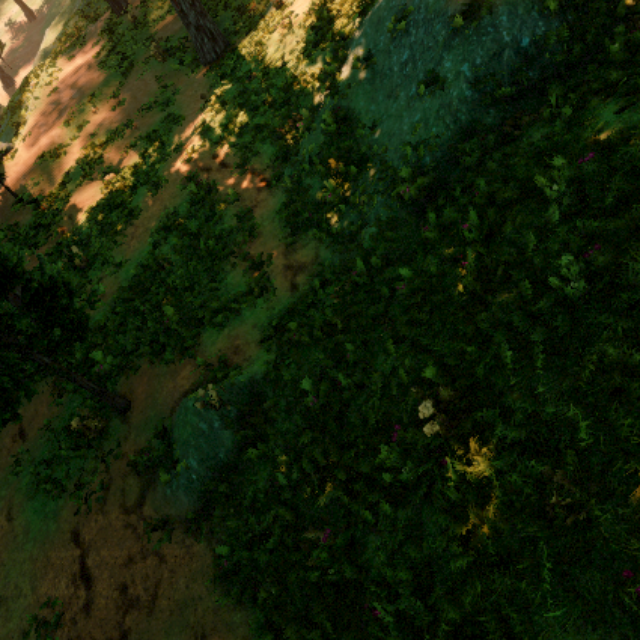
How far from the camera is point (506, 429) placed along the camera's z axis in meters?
4.63

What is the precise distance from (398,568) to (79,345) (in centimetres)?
988

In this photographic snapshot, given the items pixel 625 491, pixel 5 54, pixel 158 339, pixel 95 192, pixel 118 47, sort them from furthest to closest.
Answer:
pixel 5 54
pixel 118 47
pixel 95 192
pixel 158 339
pixel 625 491

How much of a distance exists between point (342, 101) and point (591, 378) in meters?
9.22

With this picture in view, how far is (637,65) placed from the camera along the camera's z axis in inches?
246

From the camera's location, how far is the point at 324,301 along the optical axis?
29.0 feet

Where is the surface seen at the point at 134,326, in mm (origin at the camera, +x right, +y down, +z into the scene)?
(-4486, 143, 11395)

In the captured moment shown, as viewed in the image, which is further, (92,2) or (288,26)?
(92,2)

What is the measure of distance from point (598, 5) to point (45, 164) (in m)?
19.6

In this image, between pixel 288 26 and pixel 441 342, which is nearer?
pixel 441 342

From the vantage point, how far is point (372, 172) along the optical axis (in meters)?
9.47

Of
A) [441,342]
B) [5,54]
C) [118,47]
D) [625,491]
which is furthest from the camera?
[5,54]

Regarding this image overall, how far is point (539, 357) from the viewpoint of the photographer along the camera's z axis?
14.8 ft

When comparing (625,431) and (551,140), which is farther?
(551,140)

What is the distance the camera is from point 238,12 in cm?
1905

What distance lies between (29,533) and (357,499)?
23.7ft

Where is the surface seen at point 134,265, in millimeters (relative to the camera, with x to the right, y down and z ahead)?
(-5120, -1493, 13013)

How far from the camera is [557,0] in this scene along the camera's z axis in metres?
7.34

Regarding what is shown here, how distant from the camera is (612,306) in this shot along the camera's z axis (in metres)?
3.92

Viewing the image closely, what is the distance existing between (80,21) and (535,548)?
116ft

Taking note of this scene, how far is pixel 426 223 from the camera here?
7482mm

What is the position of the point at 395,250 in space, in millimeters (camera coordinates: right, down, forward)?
(1251, -1172, 8228)

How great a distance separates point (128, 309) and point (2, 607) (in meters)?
6.62
